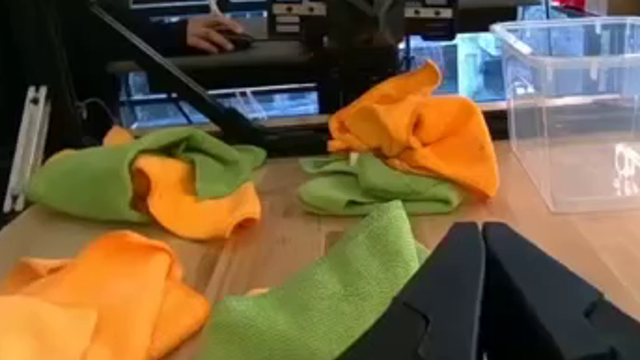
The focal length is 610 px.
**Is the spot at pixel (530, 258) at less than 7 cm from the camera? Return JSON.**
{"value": false}

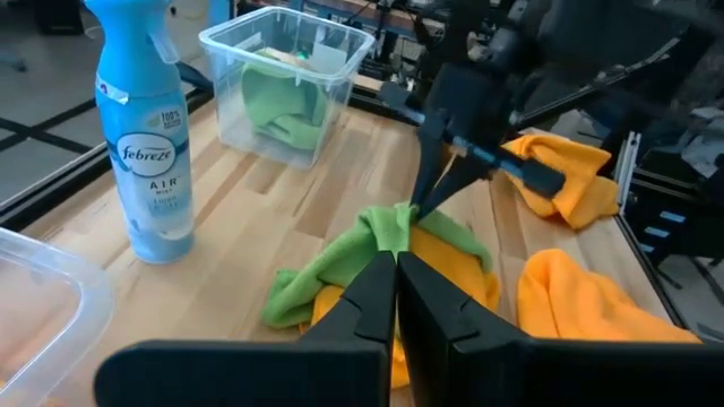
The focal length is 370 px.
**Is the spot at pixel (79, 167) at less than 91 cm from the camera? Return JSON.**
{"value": true}

